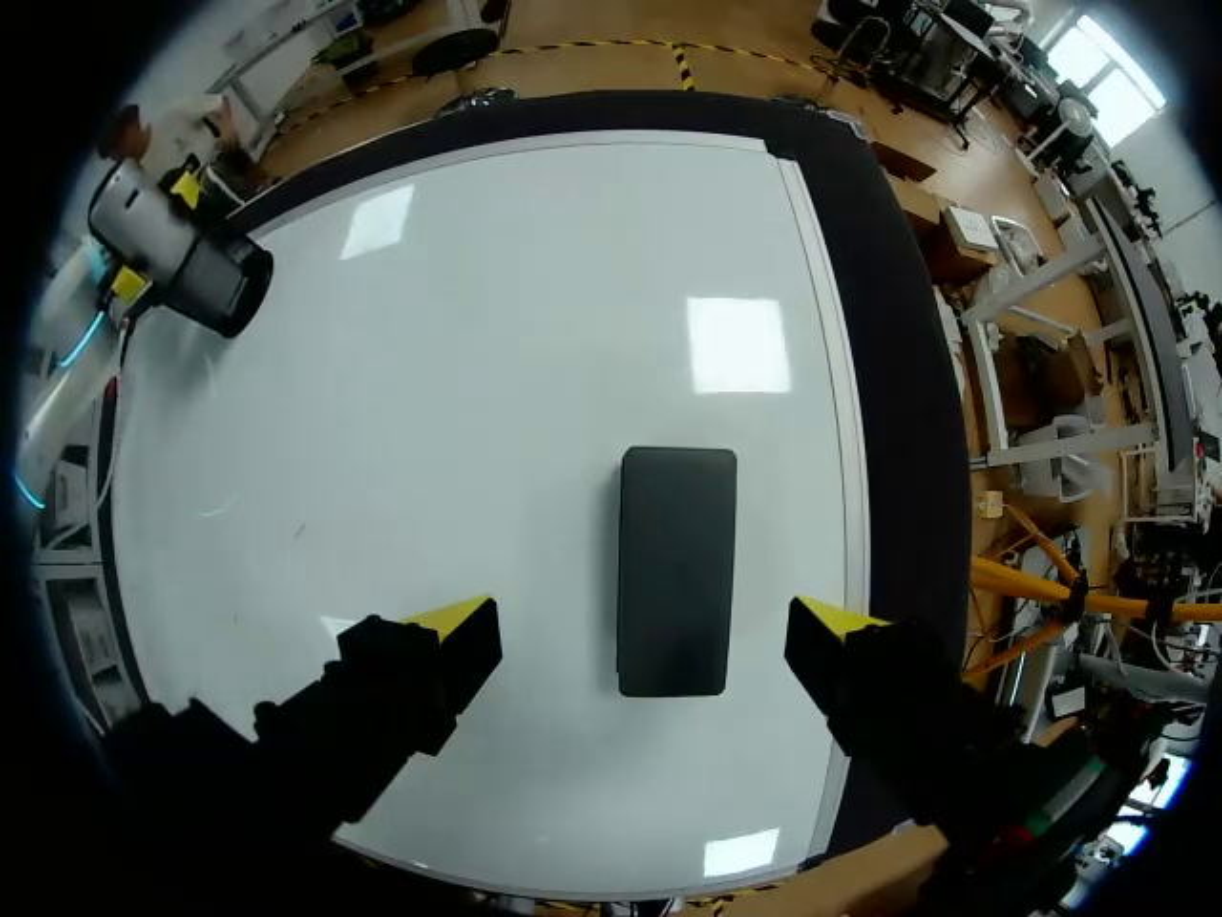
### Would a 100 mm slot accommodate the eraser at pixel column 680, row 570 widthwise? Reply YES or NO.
YES

